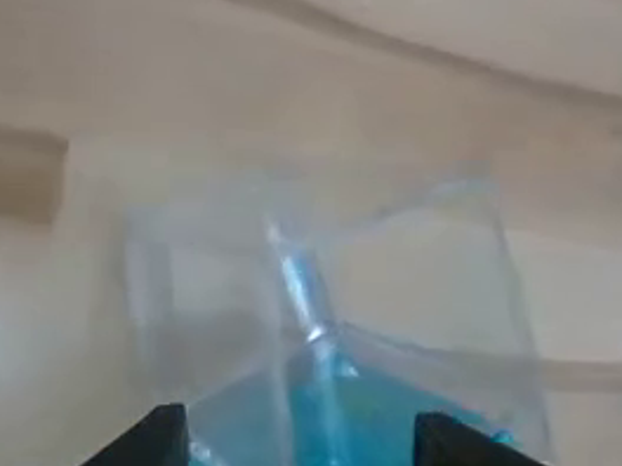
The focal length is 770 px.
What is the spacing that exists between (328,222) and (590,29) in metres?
0.123

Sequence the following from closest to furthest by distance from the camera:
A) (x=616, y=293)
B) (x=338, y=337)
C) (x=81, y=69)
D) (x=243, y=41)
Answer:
(x=81, y=69) → (x=243, y=41) → (x=338, y=337) → (x=616, y=293)

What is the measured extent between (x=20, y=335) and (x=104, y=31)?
0.079 m

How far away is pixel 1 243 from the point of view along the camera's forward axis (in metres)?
0.181

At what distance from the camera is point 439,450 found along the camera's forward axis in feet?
0.309

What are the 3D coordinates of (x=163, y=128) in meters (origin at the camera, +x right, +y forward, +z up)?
(-0.039, 0.201, 0.027)

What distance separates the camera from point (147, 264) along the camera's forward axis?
0.202 metres

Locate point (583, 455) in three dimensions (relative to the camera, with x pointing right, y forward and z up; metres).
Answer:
(0.109, 0.313, -0.091)

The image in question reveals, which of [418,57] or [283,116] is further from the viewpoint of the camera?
[418,57]

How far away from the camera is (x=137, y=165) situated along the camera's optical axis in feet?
0.650

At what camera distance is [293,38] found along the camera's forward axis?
21.9 centimetres

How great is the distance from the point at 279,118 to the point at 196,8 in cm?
3.7

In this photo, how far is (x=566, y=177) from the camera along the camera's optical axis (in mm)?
286

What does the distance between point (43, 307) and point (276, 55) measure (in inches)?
3.68

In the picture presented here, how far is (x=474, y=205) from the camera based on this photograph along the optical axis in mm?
264

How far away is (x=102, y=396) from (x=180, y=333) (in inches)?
1.09

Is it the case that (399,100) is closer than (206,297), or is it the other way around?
(206,297)

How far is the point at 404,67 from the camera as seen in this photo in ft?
0.790

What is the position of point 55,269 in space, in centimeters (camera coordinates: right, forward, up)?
(-6.5, 18.9, -0.9)

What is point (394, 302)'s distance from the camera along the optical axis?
0.250 metres

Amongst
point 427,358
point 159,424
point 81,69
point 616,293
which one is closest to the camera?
point 159,424

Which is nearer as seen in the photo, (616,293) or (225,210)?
(225,210)

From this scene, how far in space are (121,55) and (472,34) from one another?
116 millimetres
